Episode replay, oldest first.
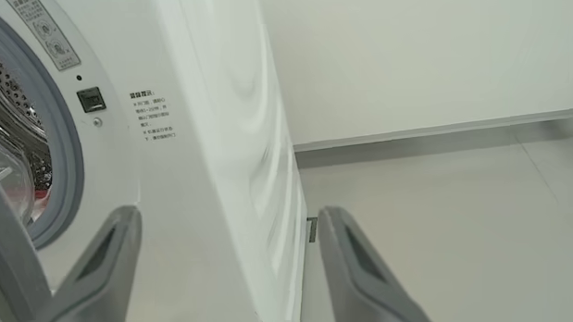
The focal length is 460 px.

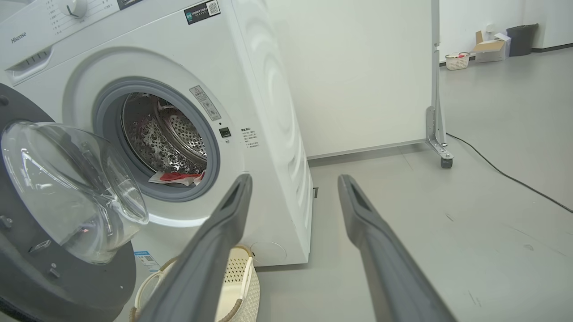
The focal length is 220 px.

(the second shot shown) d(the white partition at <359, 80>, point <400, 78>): 6.8 inches
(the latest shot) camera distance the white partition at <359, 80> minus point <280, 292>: 14.4 inches
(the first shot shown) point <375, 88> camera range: 39.5 inches
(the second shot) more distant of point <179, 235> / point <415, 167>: Point <415, 167>
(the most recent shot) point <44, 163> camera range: 12.0 inches
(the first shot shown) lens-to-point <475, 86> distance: 38.9 inches
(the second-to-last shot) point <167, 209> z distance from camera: 16.7 inches
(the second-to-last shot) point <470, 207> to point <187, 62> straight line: 25.7 inches
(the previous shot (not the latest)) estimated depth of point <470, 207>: 34.0 inches
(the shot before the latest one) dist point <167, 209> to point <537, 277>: 21.4 inches
